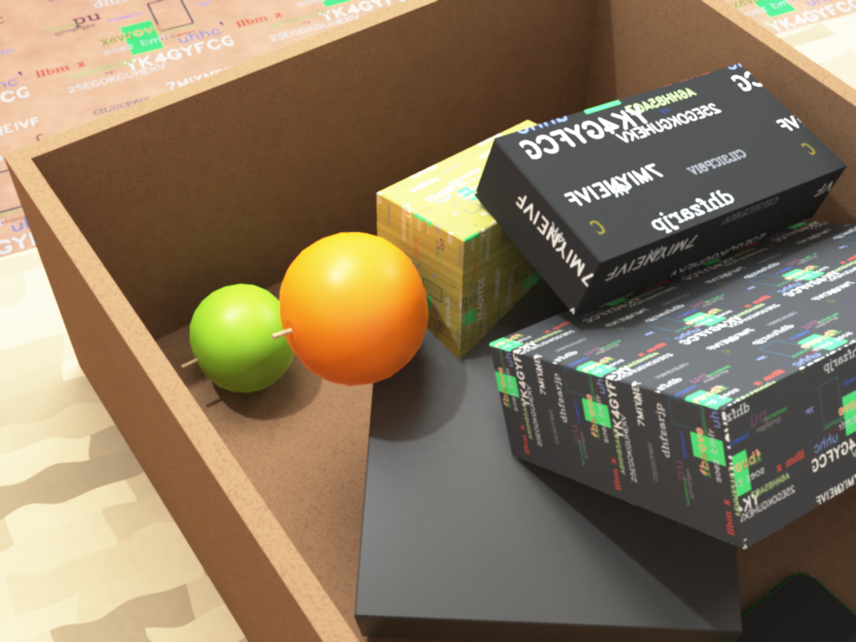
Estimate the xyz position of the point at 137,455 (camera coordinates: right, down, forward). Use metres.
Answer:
(-0.166, 0.077, 0.671)

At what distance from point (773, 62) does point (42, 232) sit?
0.409 meters

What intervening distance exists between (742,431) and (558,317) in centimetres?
15.7

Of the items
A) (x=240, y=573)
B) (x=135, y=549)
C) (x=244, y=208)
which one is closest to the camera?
(x=240, y=573)

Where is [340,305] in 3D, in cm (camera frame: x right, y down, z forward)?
(-4.2, -0.7, 55.9)

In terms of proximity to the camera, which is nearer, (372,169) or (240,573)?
(240,573)

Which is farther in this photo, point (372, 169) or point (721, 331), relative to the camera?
point (372, 169)

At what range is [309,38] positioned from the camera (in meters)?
0.667

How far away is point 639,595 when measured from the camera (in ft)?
1.839

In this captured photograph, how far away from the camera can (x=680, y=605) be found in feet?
1.829

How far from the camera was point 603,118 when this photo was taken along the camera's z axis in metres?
0.599

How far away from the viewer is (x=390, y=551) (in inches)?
22.67

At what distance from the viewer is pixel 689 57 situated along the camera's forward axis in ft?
2.364

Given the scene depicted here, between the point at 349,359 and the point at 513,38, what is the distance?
0.285 metres

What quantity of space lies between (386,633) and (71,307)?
24.0 centimetres

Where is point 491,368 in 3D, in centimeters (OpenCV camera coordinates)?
(3.3, 2.5, 61.9)

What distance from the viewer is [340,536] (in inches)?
25.37

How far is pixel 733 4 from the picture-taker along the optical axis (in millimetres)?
2291

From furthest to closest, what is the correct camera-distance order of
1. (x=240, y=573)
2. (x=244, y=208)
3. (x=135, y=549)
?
(x=244, y=208) → (x=135, y=549) → (x=240, y=573)

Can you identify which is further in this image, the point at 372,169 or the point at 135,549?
the point at 372,169

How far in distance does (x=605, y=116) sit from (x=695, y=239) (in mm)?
80

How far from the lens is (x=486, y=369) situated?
61.9cm

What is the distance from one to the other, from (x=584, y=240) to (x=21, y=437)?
363 millimetres
